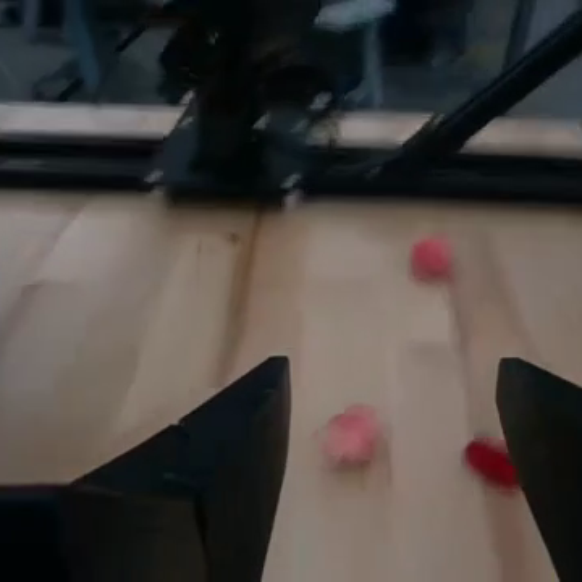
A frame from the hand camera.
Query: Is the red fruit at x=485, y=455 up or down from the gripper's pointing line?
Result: down
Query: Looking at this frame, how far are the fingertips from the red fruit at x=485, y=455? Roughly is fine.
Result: 7in
